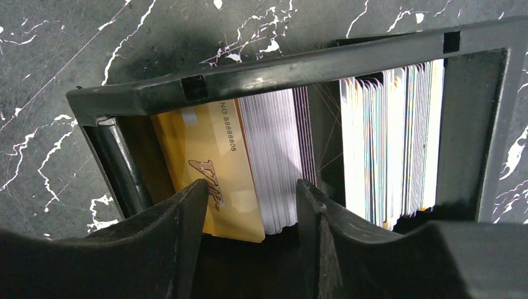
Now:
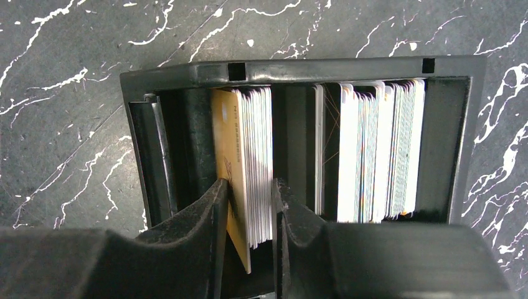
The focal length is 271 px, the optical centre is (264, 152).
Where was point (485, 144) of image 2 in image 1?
hidden
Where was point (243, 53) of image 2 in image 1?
[209, 17]
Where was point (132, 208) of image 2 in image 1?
[77, 200]
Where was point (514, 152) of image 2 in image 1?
[521, 147]
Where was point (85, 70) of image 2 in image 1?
[1, 29]
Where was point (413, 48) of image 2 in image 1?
[419, 21]
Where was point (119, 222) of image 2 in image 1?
[63, 215]
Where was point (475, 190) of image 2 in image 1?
hidden
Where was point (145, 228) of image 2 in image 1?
[95, 224]
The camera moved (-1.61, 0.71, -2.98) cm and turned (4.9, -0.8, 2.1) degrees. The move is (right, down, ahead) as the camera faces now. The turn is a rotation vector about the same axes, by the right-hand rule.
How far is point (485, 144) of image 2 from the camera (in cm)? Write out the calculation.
In image 1: hidden, so can't triangulate
Depth ≈ 24.5 cm
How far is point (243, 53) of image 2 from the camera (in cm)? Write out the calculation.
In image 1: (209, 17)
Lens distortion: small
Without the rotation = (209, 17) rotated by (-4.9, 0.8, -2.1) degrees = (211, 47)
Shift in x = 211 - 243 = -32 px
Pixels from centre = 211 - 264 = -53 px
Depth = (focal length * move right - pixels from centre * move ahead) / shift = (271 * (-1.61) - (-53) * (-2.98)) / (-32) = (-436.31 - 157.94) / (-32) = -594.25 / (-32) = 18.6 cm
